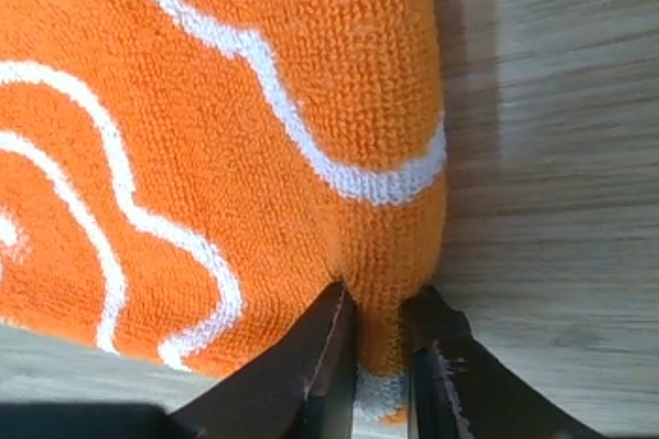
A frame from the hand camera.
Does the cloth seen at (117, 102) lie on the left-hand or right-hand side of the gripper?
left
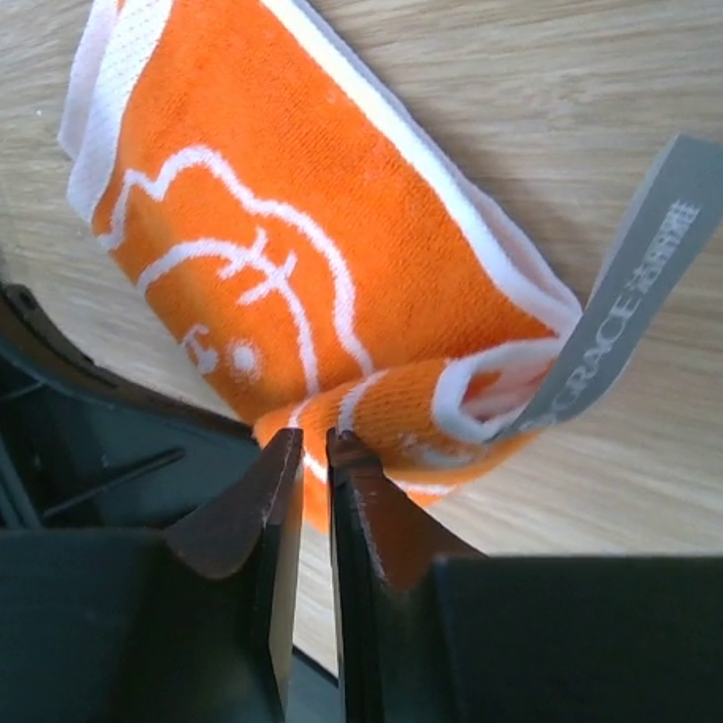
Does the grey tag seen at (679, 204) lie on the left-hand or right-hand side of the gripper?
right
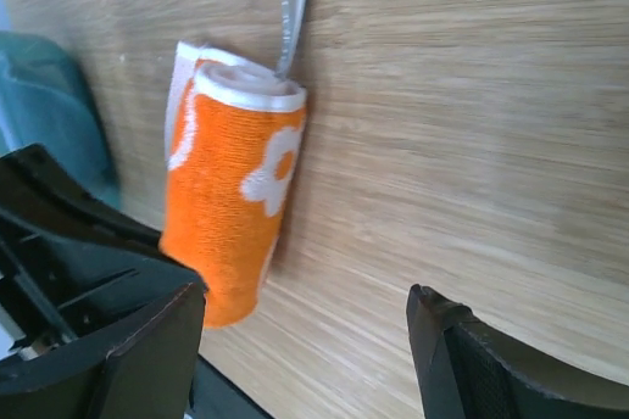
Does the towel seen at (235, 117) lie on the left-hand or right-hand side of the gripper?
left
